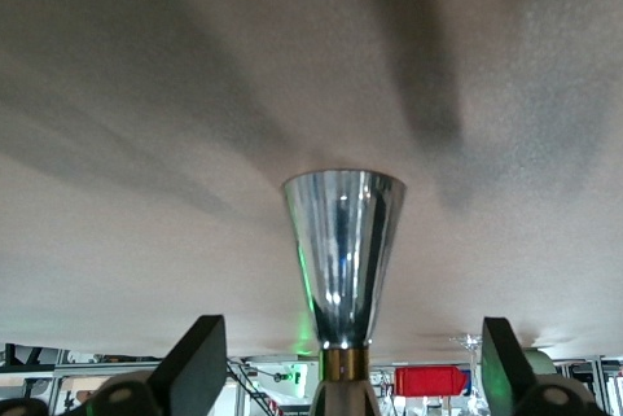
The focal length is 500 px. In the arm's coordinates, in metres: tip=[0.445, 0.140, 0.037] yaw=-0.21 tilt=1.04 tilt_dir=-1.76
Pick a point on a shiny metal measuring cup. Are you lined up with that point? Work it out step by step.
Shiny metal measuring cup: at (343, 254)
Going straight down, the gripper lands at: (350, 214)
Offset right in the image: about 0.000 m
Offset up in the image: about 0.028 m (as if seen from straight overhead; perspective puts the point's pixel below the landing spot)
Image right, in the arm's axes = (cos(yaw), sin(yaw)) = (cos(-0.21), sin(-0.21)) = (0.978, -0.208)
Image up, in the arm's axes = (-sin(yaw), cos(yaw)) = (0.208, 0.978)
Move = offset right * image right + offset up * image up = 0.000 * (0.978, -0.208) + 0.028 * (0.208, 0.978) = (0.006, 0.027) m
Target = tip + move = (0.445, 0.140) + (0.006, 0.027) = (0.451, 0.167) m
Distance to move = sqrt(0.006^2 + 0.027^2) = 0.028 m
Lined up (within 0.02 m)? 0.028 >= 0.02, so no
